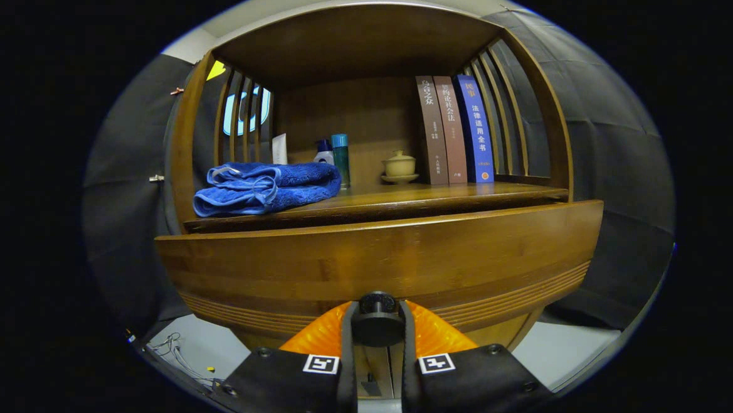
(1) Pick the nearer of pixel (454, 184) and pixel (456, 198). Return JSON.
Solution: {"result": "pixel (456, 198)"}
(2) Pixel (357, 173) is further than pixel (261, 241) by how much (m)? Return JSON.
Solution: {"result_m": 0.386}
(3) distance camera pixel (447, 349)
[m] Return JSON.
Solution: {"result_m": 0.065}
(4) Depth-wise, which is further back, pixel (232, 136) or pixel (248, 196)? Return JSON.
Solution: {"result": "pixel (232, 136)"}
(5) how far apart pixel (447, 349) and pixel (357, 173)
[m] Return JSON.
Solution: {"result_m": 0.498}
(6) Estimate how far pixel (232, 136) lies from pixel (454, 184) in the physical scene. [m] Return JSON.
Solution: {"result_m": 0.432}
